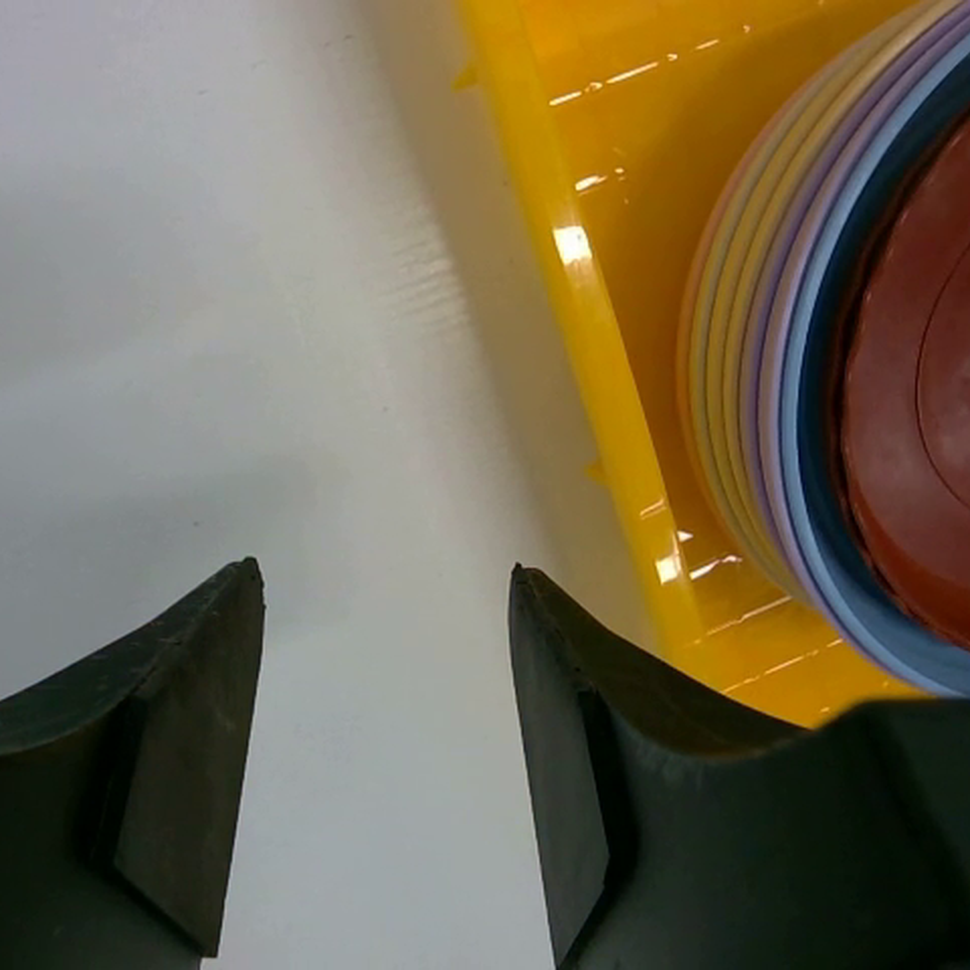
To bring the tool in line with the yellow plastic bin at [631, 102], nudge it right.
Ignoring sideways offset, the yellow plastic bin is ahead of the fingertips along the tool axis by 16cm.
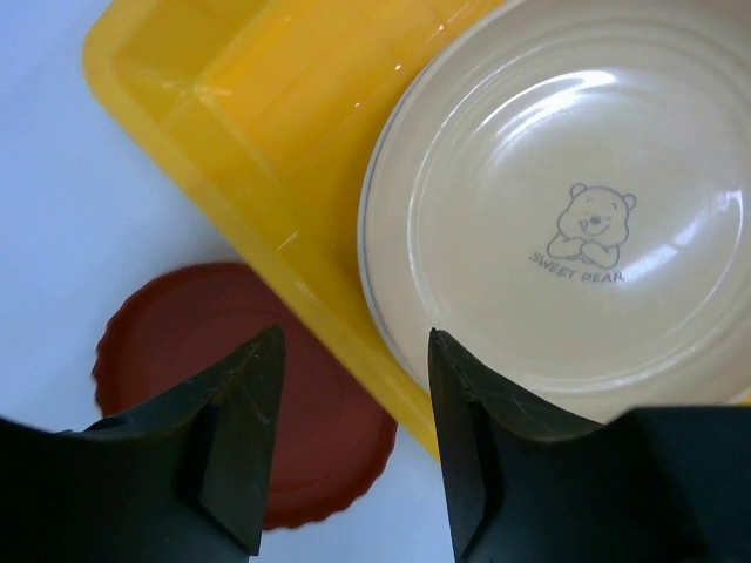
To bring the tool in line with the small dark red round plate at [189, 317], nudge it left.
Ignoring sideways offset, the bright yellow shallow plastic bin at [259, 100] is ahead of the fingertips along the tool axis by 13cm.
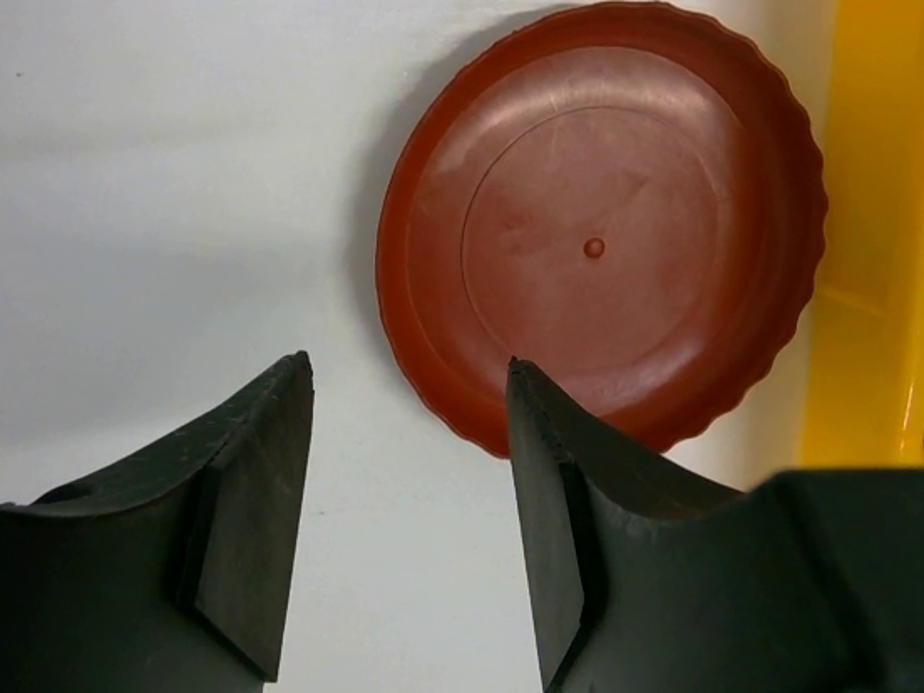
To bring the tool in line with the dark red plate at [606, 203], nudge it right.
Ignoring sideways offset, the yellow plastic bin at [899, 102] is ahead of the fingertips along the tool axis by 10cm.
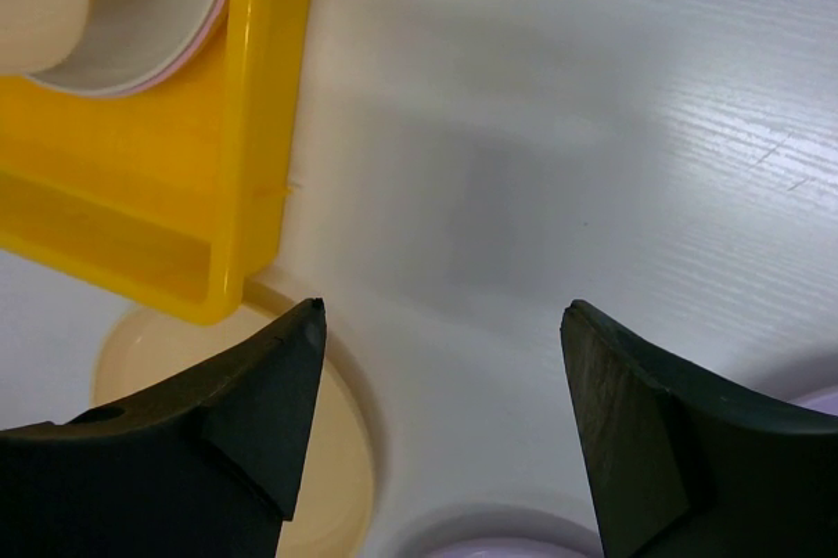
To bring the tool in line with the yellow plastic bin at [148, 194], nudge it left.
Ignoring sideways offset, the yellow plastic bin is ahead of the fingertips along the tool axis by 15cm.
